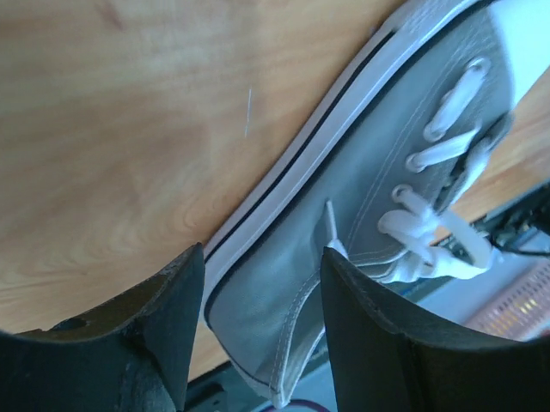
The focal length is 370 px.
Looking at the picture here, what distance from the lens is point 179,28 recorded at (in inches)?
5.05

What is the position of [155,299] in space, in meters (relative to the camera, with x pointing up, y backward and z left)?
(-0.023, -0.089, 0.029)

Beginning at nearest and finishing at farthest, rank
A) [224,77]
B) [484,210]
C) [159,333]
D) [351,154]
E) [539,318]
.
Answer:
[159,333]
[224,77]
[351,154]
[484,210]
[539,318]

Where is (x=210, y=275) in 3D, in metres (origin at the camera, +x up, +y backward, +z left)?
(-0.036, -0.189, 0.033)

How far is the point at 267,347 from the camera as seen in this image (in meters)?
0.192

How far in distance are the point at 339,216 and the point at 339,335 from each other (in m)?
0.083

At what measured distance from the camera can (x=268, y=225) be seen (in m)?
0.182

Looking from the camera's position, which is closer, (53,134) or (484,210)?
(53,134)

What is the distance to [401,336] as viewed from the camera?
2.63 inches

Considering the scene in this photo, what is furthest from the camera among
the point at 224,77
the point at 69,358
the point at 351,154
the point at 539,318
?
the point at 539,318

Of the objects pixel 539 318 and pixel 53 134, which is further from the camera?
pixel 539 318

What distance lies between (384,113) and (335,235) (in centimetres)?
6.0

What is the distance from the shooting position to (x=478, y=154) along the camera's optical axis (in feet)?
0.610

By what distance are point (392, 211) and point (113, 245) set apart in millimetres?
132

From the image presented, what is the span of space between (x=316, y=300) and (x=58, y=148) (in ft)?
0.443

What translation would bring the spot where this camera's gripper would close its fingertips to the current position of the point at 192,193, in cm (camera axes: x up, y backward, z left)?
(2.5, -2.7, 3.4)

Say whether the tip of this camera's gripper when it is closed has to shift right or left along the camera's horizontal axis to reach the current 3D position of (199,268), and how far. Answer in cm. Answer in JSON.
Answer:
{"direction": "left", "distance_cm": 2.1}

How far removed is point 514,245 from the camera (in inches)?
22.13

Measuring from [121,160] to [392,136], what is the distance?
0.389ft

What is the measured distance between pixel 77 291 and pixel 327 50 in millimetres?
162

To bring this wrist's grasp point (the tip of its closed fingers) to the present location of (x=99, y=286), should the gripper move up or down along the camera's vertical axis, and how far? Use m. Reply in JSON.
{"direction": "down", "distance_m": 0.020}

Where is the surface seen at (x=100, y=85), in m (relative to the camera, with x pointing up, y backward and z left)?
(0.041, -0.125, 0.059)

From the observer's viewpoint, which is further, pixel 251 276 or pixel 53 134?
pixel 251 276

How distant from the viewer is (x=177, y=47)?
132 mm

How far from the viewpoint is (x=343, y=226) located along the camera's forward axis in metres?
0.185

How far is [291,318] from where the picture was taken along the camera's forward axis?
0.189 metres

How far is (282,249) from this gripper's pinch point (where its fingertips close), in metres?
0.036
